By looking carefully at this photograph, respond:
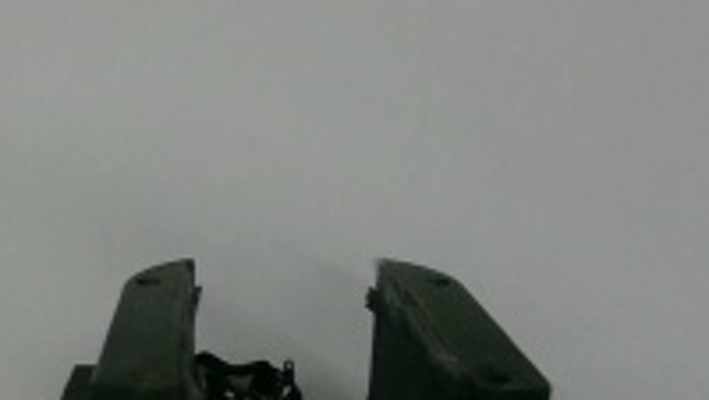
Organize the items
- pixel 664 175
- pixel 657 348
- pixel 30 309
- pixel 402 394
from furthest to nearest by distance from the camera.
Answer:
pixel 664 175 > pixel 657 348 > pixel 30 309 > pixel 402 394

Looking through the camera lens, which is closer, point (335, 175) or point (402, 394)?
point (402, 394)

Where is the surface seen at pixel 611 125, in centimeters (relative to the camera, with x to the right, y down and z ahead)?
(4.8, -1.4, 16.1)

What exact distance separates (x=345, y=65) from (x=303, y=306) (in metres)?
0.056

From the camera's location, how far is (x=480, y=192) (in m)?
0.143

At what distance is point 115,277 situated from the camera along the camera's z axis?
11.7cm

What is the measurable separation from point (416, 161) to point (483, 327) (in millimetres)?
66

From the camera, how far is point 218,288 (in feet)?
0.394

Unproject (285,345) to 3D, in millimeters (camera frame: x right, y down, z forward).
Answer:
(-11, 22, 117)

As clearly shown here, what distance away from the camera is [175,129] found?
13.8cm

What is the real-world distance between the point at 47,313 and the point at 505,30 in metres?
0.111

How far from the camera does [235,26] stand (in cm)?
15.7

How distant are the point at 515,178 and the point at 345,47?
43mm

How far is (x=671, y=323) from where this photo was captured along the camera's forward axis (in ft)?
0.441

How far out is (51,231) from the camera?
120mm

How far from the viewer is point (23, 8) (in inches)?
5.87

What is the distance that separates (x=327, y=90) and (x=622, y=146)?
2.22 inches

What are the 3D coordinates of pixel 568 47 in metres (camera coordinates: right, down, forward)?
(0.043, -0.031, 0.173)

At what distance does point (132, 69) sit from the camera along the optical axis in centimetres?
14.5

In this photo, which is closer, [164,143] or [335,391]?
[335,391]

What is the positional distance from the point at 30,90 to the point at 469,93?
0.275ft

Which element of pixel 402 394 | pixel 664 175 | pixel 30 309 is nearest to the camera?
pixel 402 394

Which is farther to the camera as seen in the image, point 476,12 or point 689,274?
point 476,12
